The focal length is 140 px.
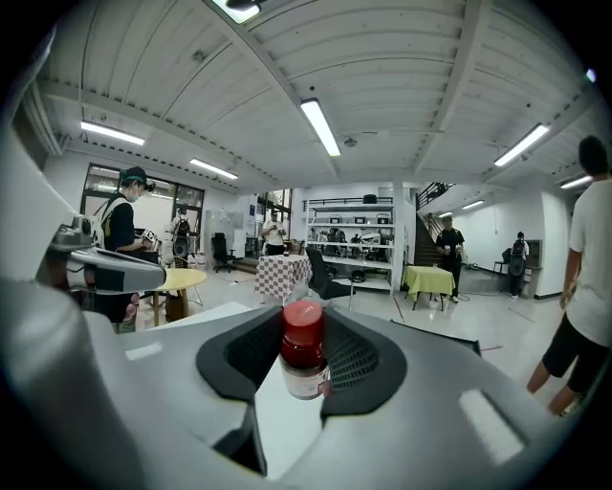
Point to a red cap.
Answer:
(303, 319)

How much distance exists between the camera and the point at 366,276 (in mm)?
3274

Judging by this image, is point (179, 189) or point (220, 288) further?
point (179, 189)

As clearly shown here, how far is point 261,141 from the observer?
2391 mm

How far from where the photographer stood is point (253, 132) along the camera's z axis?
6.994ft

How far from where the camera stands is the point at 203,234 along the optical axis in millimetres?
4214

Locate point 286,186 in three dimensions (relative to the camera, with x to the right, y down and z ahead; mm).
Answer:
(-572, -1703, 4366)

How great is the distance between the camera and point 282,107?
1602mm

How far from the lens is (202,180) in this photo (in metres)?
3.956

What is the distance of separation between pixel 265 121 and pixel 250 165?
164.4 centimetres

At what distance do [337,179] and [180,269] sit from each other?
3.826 meters

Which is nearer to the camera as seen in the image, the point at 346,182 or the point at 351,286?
the point at 351,286

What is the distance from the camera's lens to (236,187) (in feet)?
16.248

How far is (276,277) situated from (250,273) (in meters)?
2.334

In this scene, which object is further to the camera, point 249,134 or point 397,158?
point 397,158

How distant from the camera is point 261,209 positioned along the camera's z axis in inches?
230.54

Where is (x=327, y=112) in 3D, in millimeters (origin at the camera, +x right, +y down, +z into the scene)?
(328, -1836, 1666)

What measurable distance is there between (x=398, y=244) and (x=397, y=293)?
1066mm
